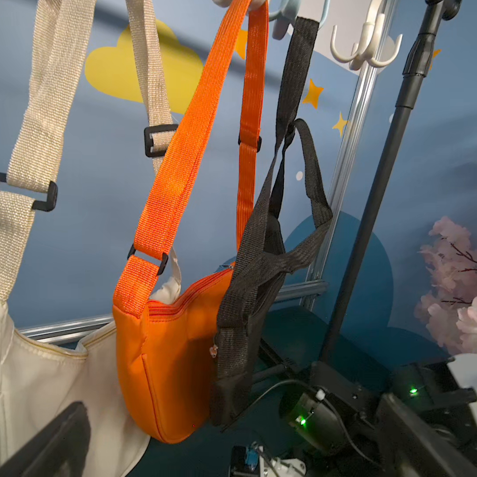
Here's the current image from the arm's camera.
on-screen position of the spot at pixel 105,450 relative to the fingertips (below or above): below
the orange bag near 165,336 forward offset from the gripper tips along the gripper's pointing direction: 132mm
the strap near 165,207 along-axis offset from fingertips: 140mm
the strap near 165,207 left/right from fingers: 49mm left
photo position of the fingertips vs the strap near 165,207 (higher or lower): lower
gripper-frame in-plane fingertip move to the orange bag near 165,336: 58mm left, 105mm down
